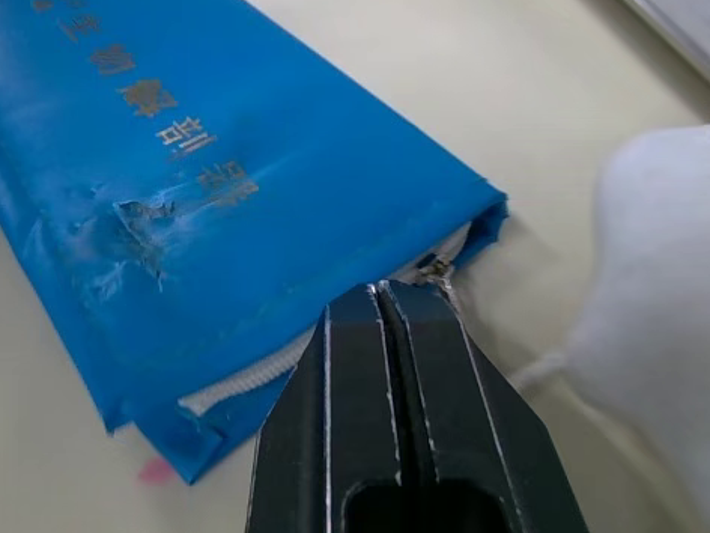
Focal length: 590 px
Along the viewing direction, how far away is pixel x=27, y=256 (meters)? 0.115
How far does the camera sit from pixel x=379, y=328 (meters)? 0.077
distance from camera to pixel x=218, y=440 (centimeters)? 10.0
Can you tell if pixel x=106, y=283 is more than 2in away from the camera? yes
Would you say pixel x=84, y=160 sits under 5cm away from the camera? no
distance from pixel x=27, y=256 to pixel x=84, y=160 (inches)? 1.0
